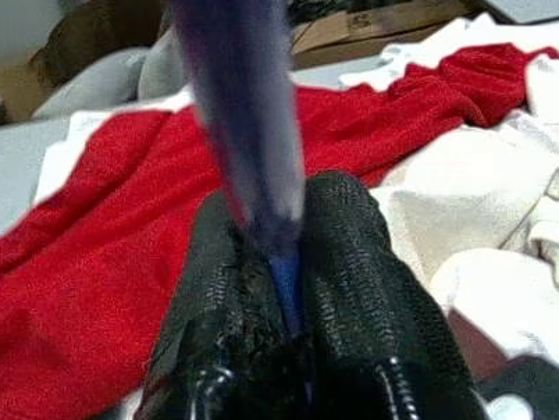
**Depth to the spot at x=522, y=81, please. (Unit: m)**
~0.433 m

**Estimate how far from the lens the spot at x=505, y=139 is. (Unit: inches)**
~13.7 in

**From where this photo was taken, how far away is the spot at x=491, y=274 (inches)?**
~10.5 in

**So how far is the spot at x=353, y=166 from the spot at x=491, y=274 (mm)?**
~93 mm

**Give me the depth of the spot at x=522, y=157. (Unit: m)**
~0.314 m

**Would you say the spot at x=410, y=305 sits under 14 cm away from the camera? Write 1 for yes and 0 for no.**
1

